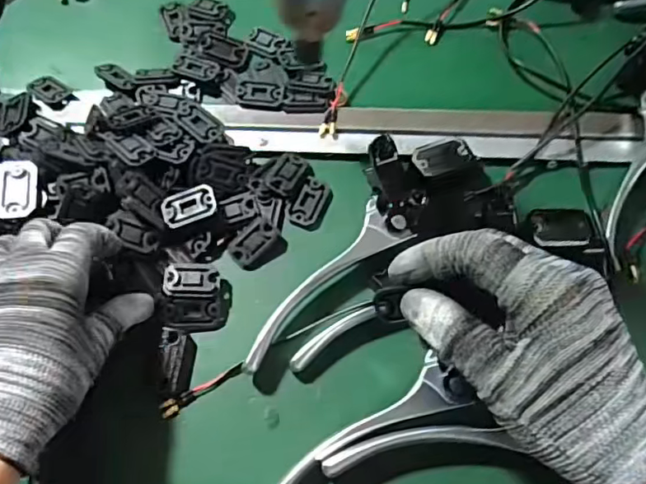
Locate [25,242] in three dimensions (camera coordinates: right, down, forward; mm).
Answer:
(-167, 0, 300)

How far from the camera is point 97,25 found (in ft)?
1.497

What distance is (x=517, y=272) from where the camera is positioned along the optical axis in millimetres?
237

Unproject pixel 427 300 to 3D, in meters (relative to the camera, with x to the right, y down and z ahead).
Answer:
(0.049, 0.028, 0.265)

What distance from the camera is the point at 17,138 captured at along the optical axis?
39.2 centimetres

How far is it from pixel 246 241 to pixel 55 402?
0.163m

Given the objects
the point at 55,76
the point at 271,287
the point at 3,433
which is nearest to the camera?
the point at 3,433

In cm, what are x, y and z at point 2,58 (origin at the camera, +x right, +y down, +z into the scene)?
(-26.5, -15.2, 44.3)

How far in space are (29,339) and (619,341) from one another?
0.265m

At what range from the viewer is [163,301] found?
362 mm

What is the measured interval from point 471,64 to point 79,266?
0.342 metres

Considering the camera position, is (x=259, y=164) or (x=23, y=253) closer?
(x=23, y=253)

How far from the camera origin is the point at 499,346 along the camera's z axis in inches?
9.62

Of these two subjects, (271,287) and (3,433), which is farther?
(271,287)

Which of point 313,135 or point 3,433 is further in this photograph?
point 313,135

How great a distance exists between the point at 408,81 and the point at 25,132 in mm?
298

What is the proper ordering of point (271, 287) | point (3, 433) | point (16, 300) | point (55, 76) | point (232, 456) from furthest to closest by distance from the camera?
point (55, 76) > point (271, 287) > point (232, 456) > point (16, 300) > point (3, 433)

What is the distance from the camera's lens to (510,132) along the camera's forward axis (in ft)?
1.381

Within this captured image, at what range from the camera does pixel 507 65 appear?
45.7 centimetres

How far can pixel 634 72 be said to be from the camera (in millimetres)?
441

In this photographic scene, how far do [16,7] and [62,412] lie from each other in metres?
0.377

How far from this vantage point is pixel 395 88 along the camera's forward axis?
1.471 ft

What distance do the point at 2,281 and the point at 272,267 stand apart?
16.9 cm
